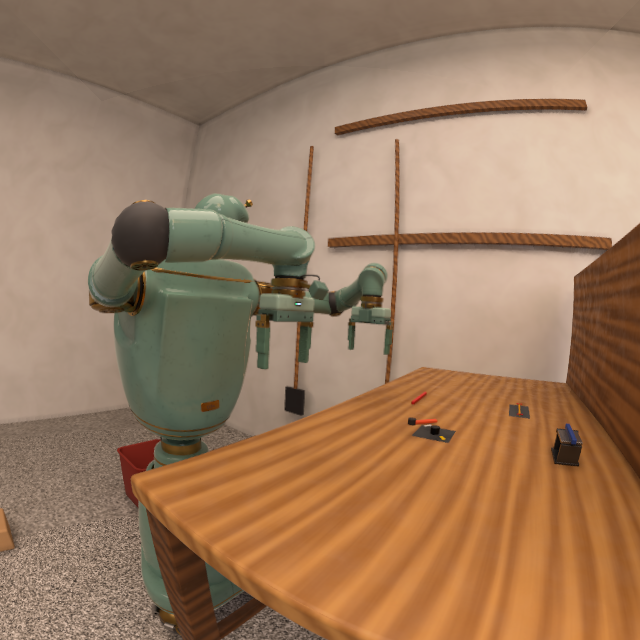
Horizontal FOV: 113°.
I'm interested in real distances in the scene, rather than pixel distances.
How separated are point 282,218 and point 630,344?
2.38 meters

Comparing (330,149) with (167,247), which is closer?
(167,247)

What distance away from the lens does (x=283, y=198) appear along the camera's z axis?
2477 millimetres

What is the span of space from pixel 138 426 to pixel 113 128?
9.613ft

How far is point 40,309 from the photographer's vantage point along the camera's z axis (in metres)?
2.09

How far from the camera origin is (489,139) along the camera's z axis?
5.205ft

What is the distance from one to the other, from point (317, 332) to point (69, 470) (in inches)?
79.14

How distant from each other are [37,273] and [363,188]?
9.200ft

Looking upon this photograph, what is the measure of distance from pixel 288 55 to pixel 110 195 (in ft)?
6.92

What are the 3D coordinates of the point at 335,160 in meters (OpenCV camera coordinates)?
(0.115, -1.186, 2.206)

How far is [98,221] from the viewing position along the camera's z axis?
2.49 m

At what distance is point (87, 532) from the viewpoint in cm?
104.2

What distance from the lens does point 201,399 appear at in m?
0.75

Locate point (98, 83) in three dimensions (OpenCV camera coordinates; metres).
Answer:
(-2.228, -2.379, 2.086)

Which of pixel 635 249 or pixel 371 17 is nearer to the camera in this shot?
pixel 635 249

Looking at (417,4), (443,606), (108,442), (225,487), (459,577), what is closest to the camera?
(443,606)

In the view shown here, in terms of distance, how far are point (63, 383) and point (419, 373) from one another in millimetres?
2985

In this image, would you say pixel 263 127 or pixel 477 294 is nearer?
pixel 477 294

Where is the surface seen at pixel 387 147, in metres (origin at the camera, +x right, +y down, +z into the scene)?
(0.464, -1.185, 1.974)

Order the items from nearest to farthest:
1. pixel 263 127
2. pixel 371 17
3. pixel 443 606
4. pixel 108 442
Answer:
1. pixel 443 606
2. pixel 371 17
3. pixel 108 442
4. pixel 263 127

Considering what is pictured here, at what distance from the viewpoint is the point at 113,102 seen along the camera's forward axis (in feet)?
7.59

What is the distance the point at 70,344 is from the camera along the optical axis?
2.36 metres

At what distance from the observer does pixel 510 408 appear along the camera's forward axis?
0.93m
